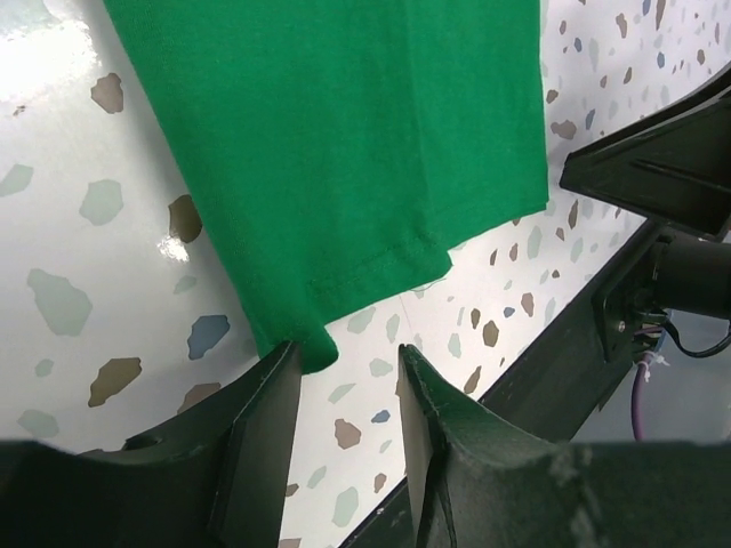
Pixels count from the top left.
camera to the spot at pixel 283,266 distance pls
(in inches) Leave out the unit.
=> 6.5
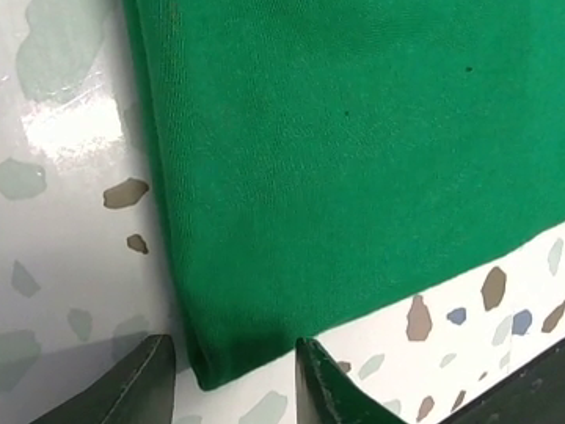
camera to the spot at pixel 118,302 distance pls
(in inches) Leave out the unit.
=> 5.5
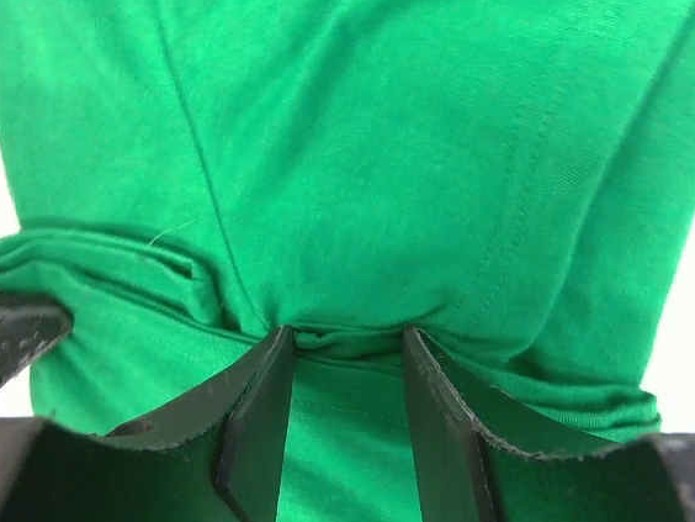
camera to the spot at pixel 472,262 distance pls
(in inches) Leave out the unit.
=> 5.0
